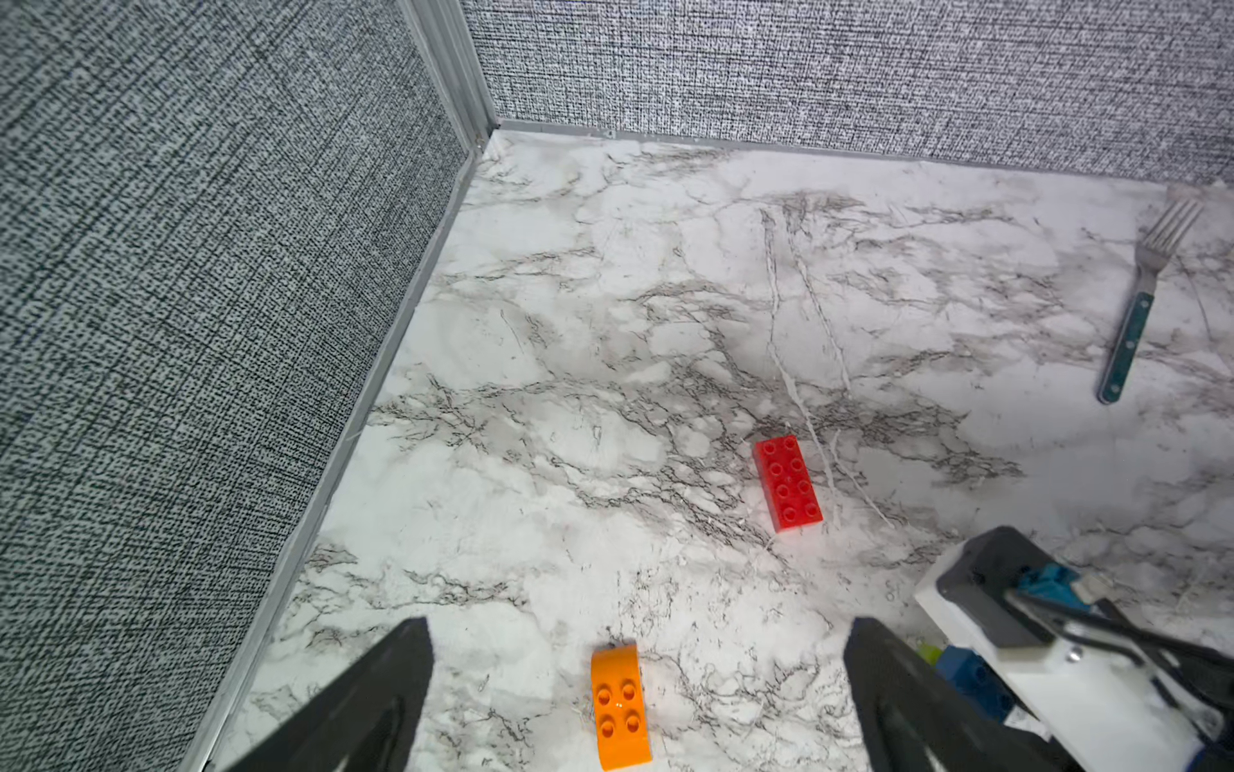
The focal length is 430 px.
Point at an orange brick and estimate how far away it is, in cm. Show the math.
Pixel: (623, 741)
Edge pixels: (595, 711), (643, 704)
Size in pixels = √((643 − 595)² + (711 − 704)²) = 49 px
True size ≈ 3.1 cm
Distance = focal length × true size / size in pixels = 430 × 3.1 / 49 = 27.2 cm
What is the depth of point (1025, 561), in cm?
16.6
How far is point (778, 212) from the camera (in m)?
0.438
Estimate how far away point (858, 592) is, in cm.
30.4
